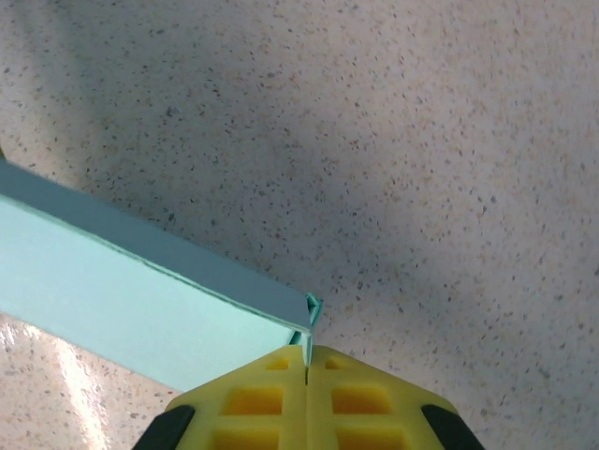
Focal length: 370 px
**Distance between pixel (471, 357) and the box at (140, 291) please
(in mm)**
roughly 195 millimetres

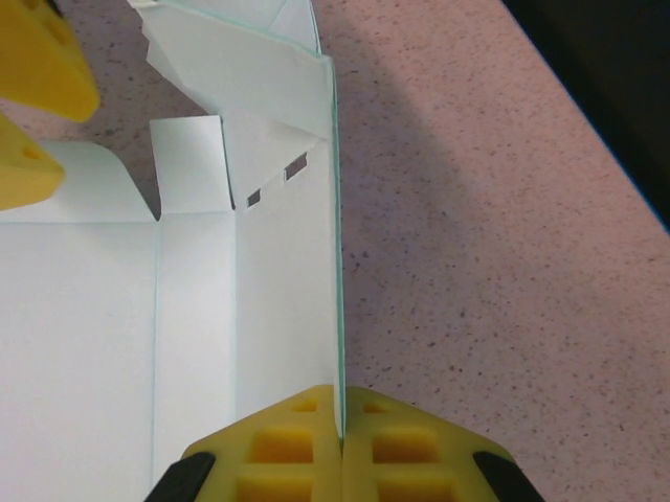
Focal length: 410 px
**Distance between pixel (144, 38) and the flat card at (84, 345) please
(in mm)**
roughly 197 millimetres

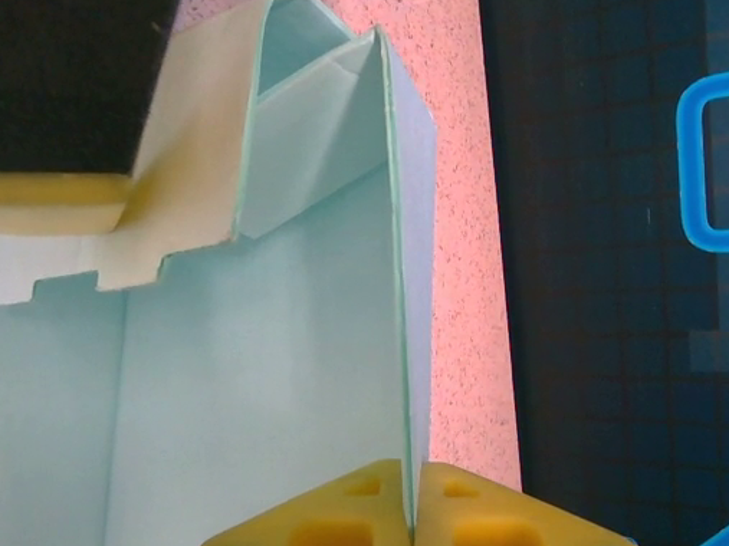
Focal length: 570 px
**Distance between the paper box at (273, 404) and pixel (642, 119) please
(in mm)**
roughly 405 millimetres

